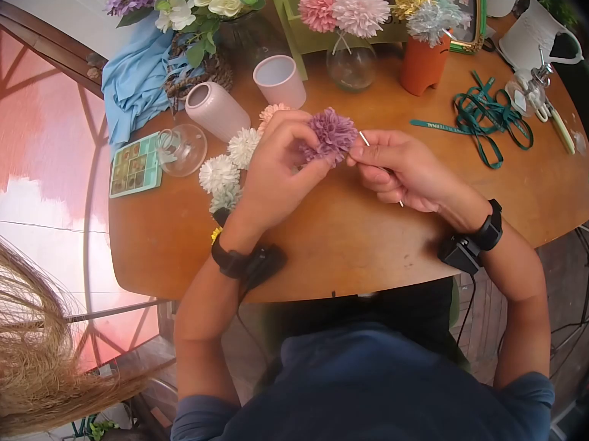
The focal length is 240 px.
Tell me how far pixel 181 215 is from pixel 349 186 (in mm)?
295

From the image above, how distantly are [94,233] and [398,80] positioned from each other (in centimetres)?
124.7

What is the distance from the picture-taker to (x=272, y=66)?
0.290 m

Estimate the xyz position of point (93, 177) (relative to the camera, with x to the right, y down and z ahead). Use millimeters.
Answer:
(-919, -203, 767)

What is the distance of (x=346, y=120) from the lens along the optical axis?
0.222 m

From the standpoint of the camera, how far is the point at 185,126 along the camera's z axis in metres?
0.379

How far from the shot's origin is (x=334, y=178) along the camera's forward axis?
0.332m

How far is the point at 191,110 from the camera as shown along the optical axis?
0.883 ft

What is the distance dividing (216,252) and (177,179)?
0.724 feet

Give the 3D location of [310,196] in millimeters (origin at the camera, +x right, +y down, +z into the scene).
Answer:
(23, -35, 341)

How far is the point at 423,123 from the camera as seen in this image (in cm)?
30.9

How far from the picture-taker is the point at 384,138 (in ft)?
0.743

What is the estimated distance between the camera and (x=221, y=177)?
13.41 inches

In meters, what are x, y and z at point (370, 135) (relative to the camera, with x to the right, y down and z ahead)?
(0.084, -0.092, 0.236)

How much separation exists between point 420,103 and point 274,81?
23.7cm

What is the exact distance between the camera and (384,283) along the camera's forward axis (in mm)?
303
